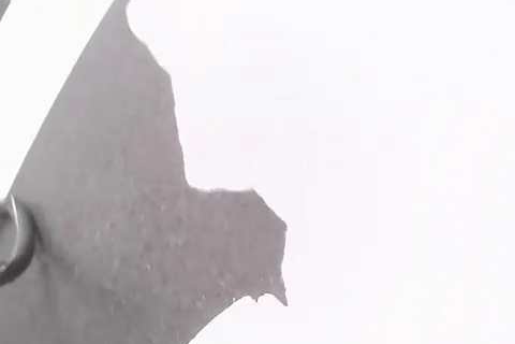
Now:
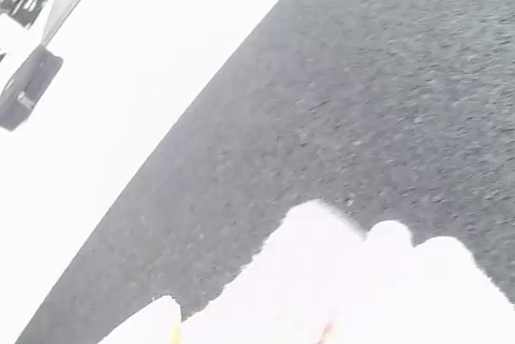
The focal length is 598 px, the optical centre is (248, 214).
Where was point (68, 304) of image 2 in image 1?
[49, 141]
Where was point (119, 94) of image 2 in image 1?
out of view
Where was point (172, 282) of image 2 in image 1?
[140, 66]
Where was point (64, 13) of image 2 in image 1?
out of view
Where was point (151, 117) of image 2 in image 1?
out of view
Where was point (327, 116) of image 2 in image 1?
out of view
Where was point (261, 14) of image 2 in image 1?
out of view
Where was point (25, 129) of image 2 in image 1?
out of view
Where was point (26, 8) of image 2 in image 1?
out of view
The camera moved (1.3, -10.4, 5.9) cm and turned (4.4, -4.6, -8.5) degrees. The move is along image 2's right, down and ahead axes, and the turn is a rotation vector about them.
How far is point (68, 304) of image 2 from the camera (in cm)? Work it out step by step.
Match in image 1: (49, 141)
Lens distortion: too large to triangulate
Depth by eye ~ 39.1 cm
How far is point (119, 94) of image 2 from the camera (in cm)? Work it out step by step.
Match in image 1: out of view, so can't triangulate
Depth by eye ~ 51.9 cm
